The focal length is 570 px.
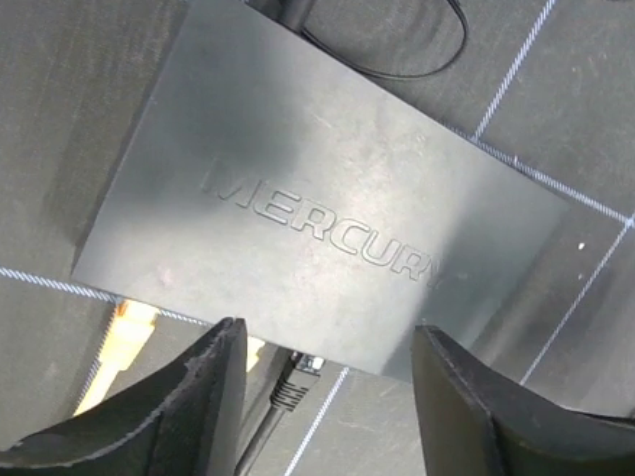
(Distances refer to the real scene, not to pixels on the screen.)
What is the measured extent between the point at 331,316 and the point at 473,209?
6.6 cm

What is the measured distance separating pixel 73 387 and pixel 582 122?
235 mm

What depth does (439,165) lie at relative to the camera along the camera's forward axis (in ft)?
0.654

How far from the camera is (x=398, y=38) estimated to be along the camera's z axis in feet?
0.665

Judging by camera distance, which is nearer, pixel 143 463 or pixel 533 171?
pixel 143 463

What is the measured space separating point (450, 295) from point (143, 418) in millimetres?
163

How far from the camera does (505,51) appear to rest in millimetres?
216

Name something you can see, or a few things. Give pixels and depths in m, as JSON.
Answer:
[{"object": "switch", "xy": [311, 226], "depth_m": 0.195}, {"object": "black plug", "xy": [297, 379], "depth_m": 0.234}]

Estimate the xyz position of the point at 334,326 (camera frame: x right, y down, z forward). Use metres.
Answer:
(0.007, 0.034, 0.215)

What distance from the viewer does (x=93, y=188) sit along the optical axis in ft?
0.640

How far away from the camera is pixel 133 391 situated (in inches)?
3.77

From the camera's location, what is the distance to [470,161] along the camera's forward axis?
20.2 cm

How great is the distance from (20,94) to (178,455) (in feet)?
0.459

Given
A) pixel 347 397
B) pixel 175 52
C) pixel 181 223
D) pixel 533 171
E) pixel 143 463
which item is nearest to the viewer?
pixel 143 463

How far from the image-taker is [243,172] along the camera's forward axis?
0.593ft

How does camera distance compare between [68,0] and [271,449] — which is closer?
[68,0]

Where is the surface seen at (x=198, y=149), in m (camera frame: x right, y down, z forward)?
(-0.036, -0.026, 0.174)

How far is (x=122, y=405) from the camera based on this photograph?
3.48 inches
